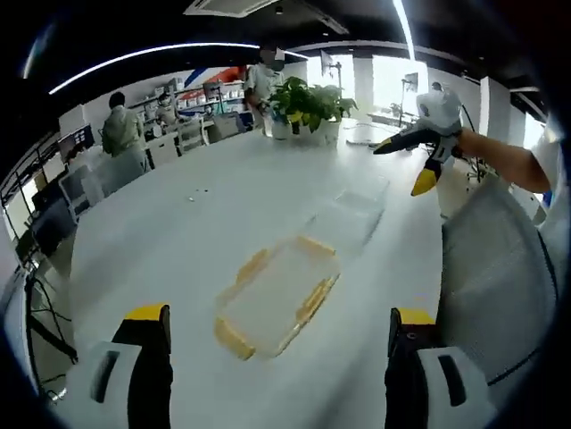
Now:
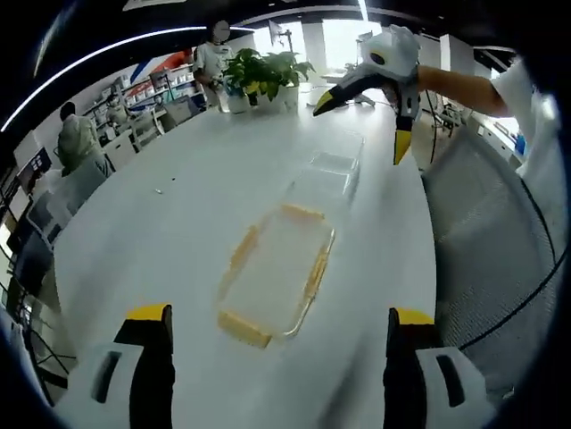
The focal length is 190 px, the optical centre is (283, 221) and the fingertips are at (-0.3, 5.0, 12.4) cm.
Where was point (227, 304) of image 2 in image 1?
[226, 313]
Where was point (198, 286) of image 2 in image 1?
[203, 292]
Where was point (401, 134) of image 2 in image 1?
[425, 172]
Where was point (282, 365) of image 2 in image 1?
[263, 381]
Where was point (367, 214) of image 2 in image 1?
[378, 259]
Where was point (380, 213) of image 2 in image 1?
[391, 258]
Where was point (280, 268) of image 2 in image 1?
[281, 292]
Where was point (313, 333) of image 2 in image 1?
[295, 357]
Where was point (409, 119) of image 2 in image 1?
[438, 162]
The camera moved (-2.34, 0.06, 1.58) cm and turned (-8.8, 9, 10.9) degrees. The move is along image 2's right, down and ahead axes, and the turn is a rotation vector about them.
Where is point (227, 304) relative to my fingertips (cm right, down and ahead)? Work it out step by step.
Same point in image 1: (226, 313)
Lens distortion: too large to triangulate
Depth by eye ≈ 21.3 cm
Right of the camera ≈ -6.9 cm
Down from the camera ≈ 10.4 cm
Offset = (right, down, depth) - fingertips = (-6.9, 10.4, 21.3) - (-0.3, 5.0, 12.4) = (-6.6, 5.4, 8.9) cm
Is that point where the fingertips would close? no
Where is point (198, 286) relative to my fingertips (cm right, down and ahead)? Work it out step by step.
Same point in image 1: (203, 292)
Lens distortion: too large to triangulate
Depth by eye ≈ 23.3 cm
Right of the camera ≈ -11.8 cm
Down from the camera ≈ 9.1 cm
Offset = (right, down, depth) - fingertips = (-11.8, 9.1, 23.3) - (-0.3, 5.0, 12.4) = (-11.5, 4.1, 10.9) cm
Is that point where the fingertips would close? no
